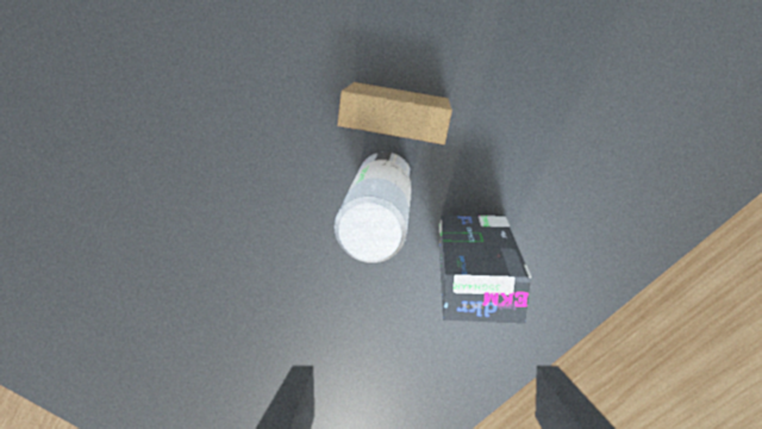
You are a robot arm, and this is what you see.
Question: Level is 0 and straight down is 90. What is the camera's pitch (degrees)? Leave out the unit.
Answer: 67

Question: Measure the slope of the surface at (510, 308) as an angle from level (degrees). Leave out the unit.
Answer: 0

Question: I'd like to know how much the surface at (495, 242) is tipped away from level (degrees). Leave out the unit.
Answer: 90

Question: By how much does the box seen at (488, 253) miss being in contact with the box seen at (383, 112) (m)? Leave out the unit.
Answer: 0.090

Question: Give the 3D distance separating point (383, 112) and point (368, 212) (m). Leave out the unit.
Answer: 0.090

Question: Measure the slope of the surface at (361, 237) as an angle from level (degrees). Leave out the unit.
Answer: 0

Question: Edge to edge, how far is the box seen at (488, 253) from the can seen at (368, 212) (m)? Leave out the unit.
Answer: 0.043

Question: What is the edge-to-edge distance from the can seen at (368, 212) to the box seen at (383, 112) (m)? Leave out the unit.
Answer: 0.031

